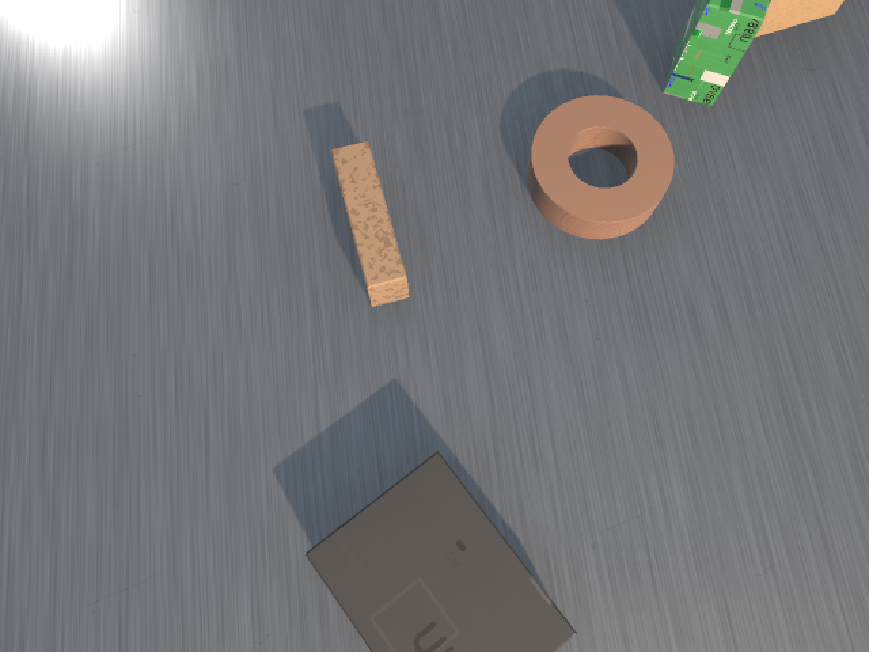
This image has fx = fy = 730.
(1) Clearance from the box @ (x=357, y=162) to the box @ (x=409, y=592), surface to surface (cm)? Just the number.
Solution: 7.4
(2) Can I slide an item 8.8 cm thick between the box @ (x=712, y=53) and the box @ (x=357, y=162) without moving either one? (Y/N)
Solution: Y
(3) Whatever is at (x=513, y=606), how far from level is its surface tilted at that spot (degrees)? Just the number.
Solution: 0
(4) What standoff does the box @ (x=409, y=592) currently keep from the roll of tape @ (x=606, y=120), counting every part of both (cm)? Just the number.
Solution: 12.2
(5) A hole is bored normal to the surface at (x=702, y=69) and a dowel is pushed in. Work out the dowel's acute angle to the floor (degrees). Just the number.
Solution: 0
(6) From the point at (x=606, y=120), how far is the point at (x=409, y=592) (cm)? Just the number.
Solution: 22.4
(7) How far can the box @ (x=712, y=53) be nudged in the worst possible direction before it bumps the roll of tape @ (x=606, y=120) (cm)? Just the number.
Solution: 2.7
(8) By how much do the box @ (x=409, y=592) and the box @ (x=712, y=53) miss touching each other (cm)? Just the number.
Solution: 21.3
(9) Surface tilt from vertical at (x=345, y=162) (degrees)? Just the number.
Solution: 90
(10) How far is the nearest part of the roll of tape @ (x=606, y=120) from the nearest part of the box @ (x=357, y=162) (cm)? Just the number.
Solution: 6.9
